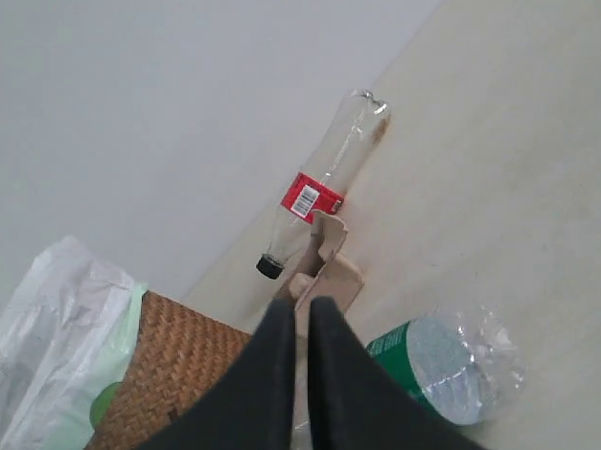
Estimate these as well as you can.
Seen from the camera, of the spot at <108, 426> and the spot at <205, 304> the further one is the spot at <205, 304>.
Seen from the camera, of the spot at <149, 329> and the spot at <310, 21> the further one is the spot at <310, 21>.
Seen from the camera, of the spot at <482, 85> and the spot at <38, 237> the further one is the spot at <38, 237>.
The distance separating the spot at <205, 304> and the spot at <38, 237> is roughly 31.3 cm.
The spot at <155, 359> has a depth from the camera of 40.7 cm.
